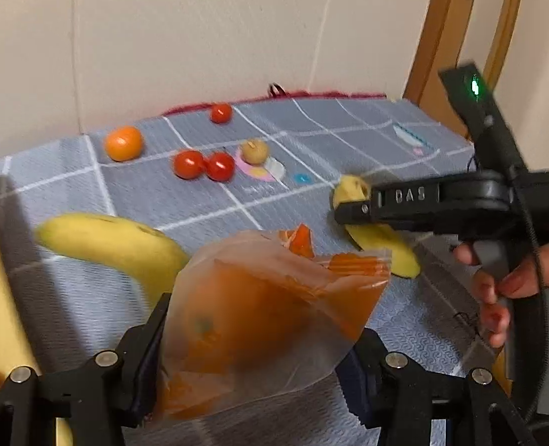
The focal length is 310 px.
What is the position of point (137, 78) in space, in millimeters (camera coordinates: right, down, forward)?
(-177, -191, 342)

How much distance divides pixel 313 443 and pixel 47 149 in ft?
1.211

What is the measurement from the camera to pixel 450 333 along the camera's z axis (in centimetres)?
20.0

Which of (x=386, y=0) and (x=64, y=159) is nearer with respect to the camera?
(x=64, y=159)

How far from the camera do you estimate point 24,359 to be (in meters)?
0.082

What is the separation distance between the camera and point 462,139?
1.967 feet

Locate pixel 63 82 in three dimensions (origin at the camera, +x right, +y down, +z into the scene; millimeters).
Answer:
(-254, -173, 279)

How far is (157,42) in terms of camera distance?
1.070 ft

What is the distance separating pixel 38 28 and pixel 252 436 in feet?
1.395

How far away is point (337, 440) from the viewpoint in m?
0.132

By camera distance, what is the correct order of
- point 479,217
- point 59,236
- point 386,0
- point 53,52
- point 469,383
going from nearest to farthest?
point 469,383 < point 479,217 < point 59,236 < point 53,52 < point 386,0

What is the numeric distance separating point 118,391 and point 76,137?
33.5 centimetres

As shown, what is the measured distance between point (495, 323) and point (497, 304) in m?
0.011

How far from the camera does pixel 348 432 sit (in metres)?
0.137

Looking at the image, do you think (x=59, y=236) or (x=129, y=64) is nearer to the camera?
(x=59, y=236)

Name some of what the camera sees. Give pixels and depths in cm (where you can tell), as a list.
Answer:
- banana (400, 258): 22.8 cm
- clear plastic bag (267, 314)

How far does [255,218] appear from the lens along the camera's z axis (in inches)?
10.00

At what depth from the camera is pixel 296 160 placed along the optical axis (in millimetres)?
341
